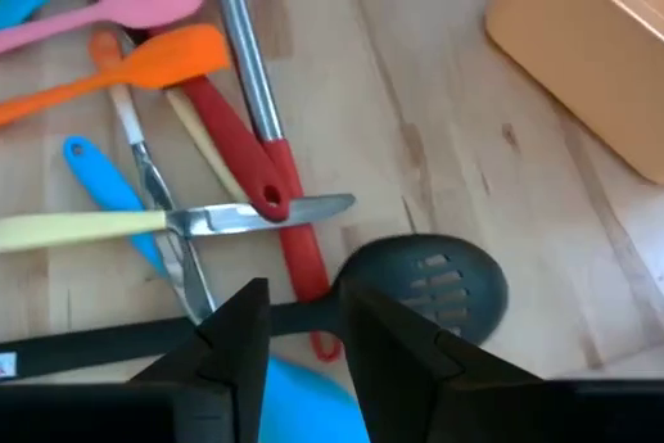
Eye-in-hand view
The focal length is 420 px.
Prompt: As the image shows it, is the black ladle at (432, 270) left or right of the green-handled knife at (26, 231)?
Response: right

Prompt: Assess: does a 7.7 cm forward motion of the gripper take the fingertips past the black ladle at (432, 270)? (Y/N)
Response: N

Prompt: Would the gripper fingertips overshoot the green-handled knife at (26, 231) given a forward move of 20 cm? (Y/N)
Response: Y

